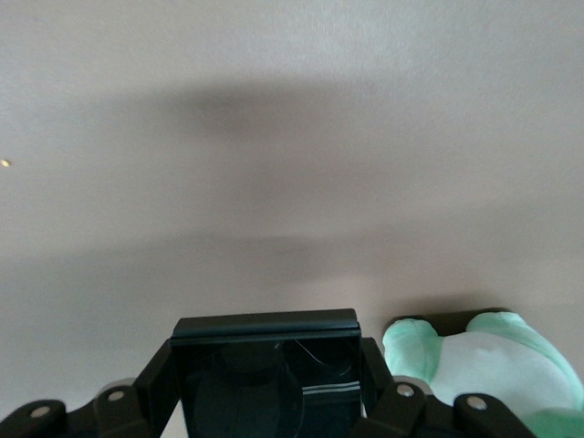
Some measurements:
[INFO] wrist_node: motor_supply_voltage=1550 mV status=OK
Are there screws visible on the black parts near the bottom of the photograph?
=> Yes, several screws are visible on the black parts.
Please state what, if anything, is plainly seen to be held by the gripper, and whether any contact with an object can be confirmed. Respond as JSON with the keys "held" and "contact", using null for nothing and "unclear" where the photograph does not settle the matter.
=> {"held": null, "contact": "unclear"}
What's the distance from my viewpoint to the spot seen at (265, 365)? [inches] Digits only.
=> 5.3
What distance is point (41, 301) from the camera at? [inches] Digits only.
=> 10.7
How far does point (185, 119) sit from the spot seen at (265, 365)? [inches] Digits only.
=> 6.1
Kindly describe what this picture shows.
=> The picture shows a plain, pale grey surface with soft shadows, black mechanical parts with a glossy dark panel along the bottom edge, and a soft mint-green and white object at the lower right.
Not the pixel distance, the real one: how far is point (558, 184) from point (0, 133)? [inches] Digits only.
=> 14.2
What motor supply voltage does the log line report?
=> 1550 mV
